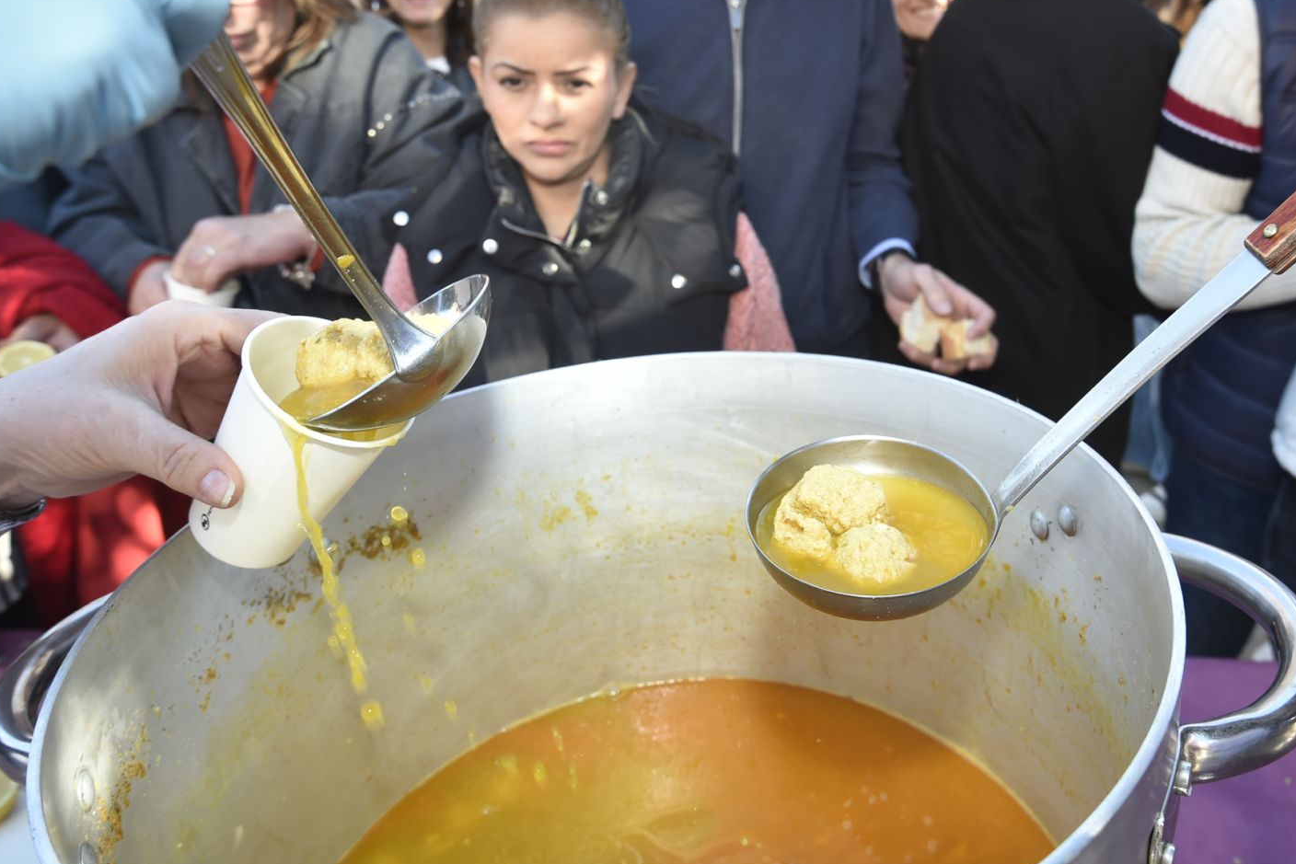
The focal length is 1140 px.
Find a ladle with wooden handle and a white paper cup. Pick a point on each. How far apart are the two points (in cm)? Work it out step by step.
Ladle with wooden handle: at (1165, 342), depth ≈ 41.2 cm
White paper cup: at (274, 457), depth ≈ 39.5 cm
Difference in the image plane ≈ 31.6 cm
Depth difference = 41.2 - 39.5 = 1.7 cm
Distance = √(difference in the image plane² + depth difference²) = √(31.6² + 1.7²) = 31.6 cm
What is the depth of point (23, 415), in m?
0.415
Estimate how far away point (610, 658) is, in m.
0.591
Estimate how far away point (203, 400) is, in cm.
48.7
